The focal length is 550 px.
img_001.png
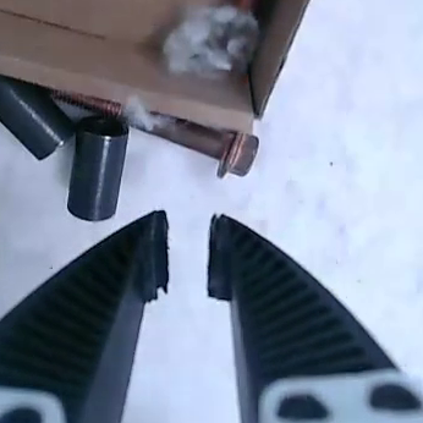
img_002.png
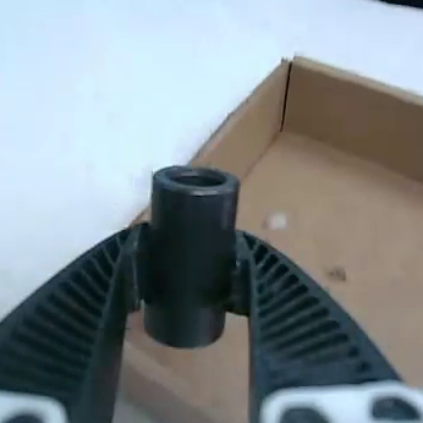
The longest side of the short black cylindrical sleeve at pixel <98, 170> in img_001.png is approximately 36 mm.
